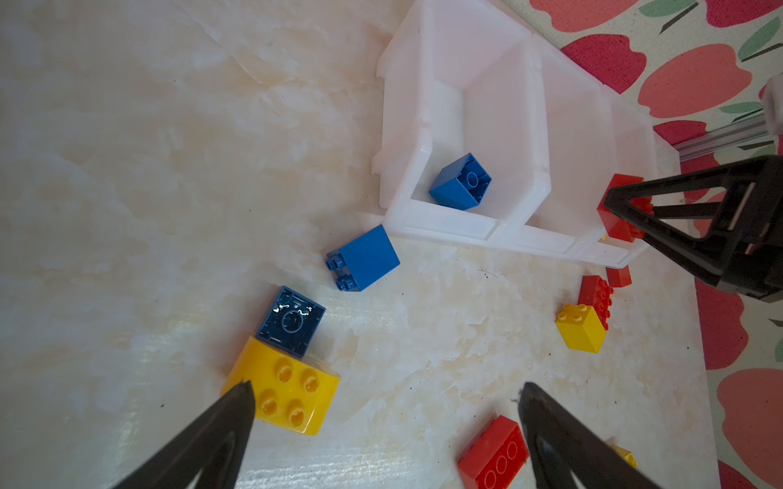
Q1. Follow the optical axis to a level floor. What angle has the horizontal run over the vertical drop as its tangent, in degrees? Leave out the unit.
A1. 30

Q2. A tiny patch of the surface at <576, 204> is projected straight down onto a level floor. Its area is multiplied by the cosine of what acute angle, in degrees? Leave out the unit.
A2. 89

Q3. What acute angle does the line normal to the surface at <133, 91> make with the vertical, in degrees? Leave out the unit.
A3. 0

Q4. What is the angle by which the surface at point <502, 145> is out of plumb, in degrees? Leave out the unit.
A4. 3

